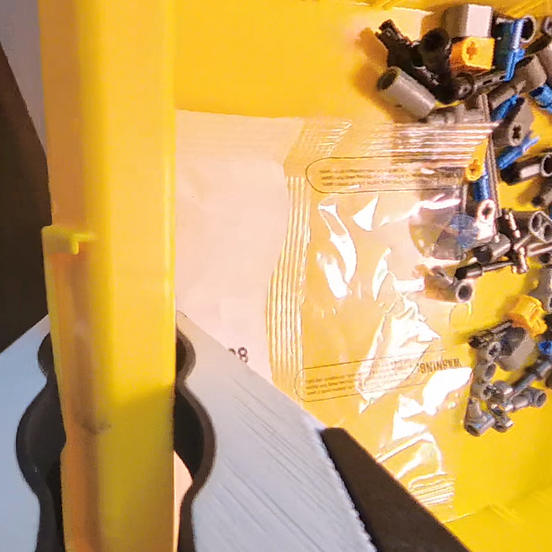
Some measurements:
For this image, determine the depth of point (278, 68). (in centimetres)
approx. 17.7 cm
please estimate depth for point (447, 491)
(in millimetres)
approx. 255 mm
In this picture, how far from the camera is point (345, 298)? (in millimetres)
approx. 211 mm
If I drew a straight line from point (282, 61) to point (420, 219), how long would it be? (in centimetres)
approx. 7.9 cm
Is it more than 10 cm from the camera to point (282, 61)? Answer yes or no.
yes
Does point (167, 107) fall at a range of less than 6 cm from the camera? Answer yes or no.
no
